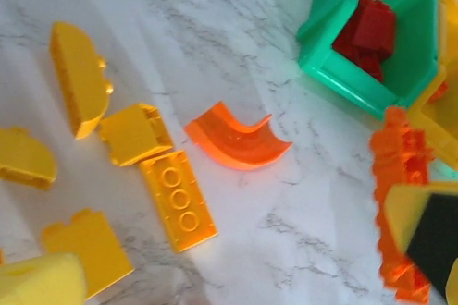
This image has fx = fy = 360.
Operator: Reading the picture upward from its lower edge, which comes last, the orange lego at pixel (240, 146) or the small yellow block at pixel (90, 237)?
Robot: the orange lego
Operator: To push the orange curved brick at pixel (404, 157) away from the gripper, which side of it should your hand go on, left or right, as seen from the camera?
Robot: left
Operator: Quick one, camera's view: which side of the small yellow block at pixel (90, 237) is farther from the gripper, right or left?
Robot: left
Operator: Is the orange curved brick at pixel (404, 157) most distant from the left or right edge of the photo?
Robot: left
Operator: If pixels are streamed from the bottom row upward, does the small yellow block at pixel (90, 237) arrive after the orange lego at pixel (240, 146)?
Robot: no
Operator: If the small yellow block at pixel (90, 237) should be pushed away from the orange lego at pixel (240, 146), do the fingers go on its right or left side in the camera image?
Robot: right
